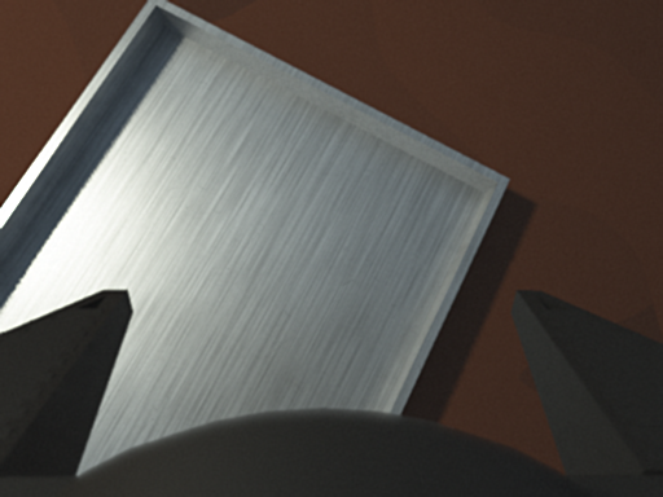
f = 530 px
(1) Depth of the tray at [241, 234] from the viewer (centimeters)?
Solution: 20.3 centimeters
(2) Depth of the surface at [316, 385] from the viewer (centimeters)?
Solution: 19.3 centimeters
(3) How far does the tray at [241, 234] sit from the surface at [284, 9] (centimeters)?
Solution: 10.1 centimeters
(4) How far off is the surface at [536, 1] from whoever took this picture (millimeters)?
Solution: 238 millimeters
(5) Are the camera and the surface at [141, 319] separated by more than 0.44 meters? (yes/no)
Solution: no
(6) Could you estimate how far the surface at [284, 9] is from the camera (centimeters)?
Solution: 22.7 centimeters
